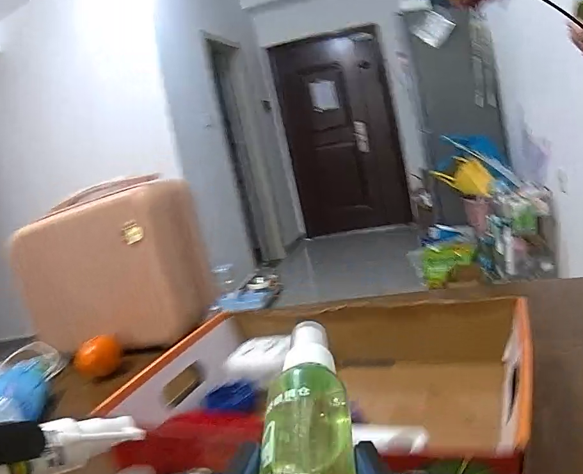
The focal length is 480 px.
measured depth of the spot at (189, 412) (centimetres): 41.4
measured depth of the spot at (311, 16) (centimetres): 445.6
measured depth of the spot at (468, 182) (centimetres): 255.6
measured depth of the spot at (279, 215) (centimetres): 439.6
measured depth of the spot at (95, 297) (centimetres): 64.9
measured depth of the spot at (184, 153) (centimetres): 295.4
